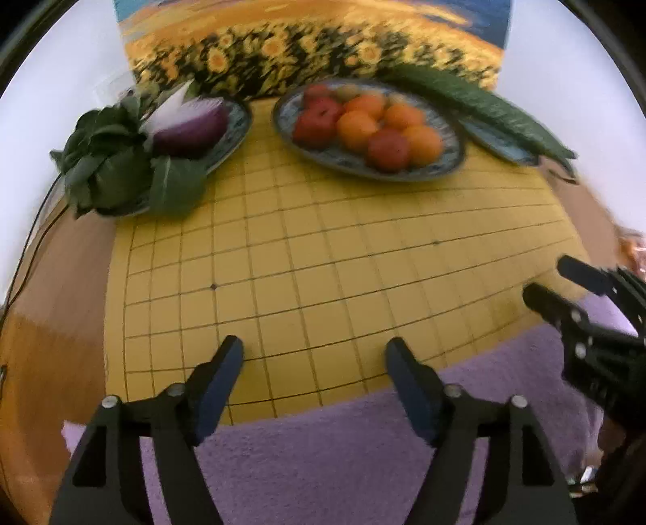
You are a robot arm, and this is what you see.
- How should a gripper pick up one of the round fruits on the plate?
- Gently, without squeezing hard
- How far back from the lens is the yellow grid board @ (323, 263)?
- 14 centimetres.
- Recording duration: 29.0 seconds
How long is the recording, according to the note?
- 29.0 seconds
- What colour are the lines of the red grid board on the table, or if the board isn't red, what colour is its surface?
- Yellow
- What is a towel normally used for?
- A towel is normally used for drying or wiping things.
